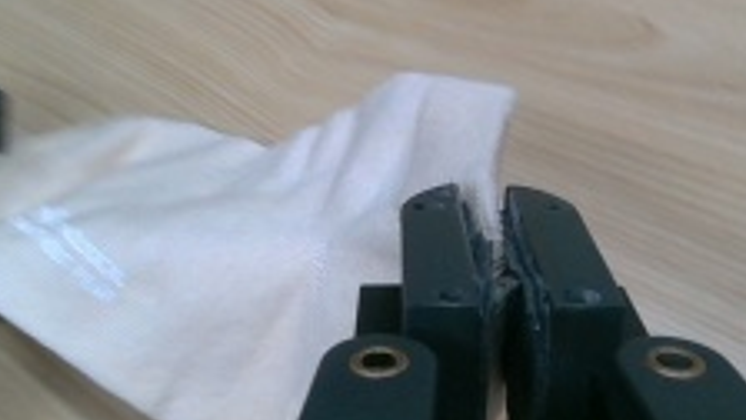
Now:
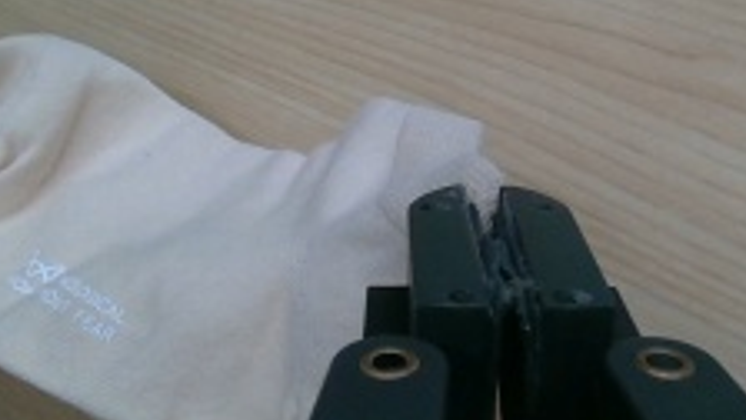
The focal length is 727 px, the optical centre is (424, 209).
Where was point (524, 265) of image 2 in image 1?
on the gripper
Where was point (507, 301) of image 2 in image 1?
on the gripper
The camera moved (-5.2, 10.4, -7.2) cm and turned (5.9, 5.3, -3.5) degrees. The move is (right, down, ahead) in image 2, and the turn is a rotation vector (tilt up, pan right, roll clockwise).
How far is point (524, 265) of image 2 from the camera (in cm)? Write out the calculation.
Match in image 1: it moves with the camera, so can't triangulate
Depth by eye ≈ 8.5 cm
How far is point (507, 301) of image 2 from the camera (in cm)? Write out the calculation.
Match in image 1: it moves with the camera, so can't triangulate
Depth by eye ≈ 8.4 cm
